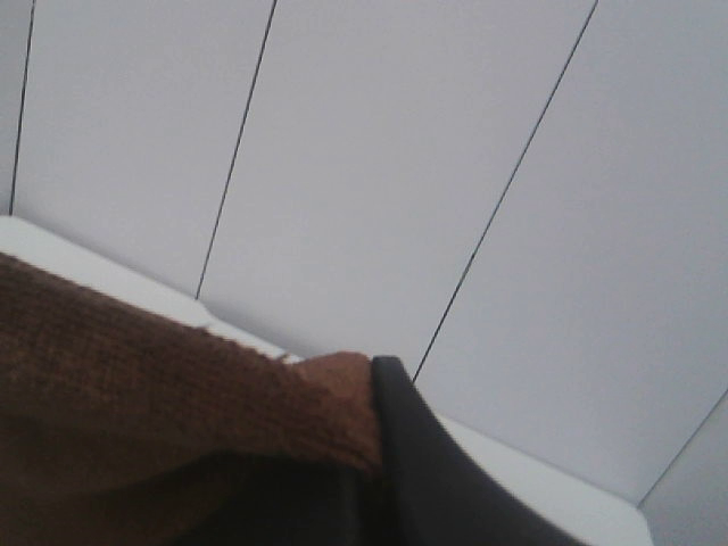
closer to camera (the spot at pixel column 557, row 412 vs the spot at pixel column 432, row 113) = spot at pixel column 432, row 113
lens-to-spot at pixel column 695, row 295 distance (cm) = 70.1
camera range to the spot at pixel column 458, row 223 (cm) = 74.9
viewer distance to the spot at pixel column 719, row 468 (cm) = 77.5
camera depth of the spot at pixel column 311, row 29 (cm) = 71.2
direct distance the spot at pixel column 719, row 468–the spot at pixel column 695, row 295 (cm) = 26.1
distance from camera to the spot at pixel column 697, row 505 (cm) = 80.5
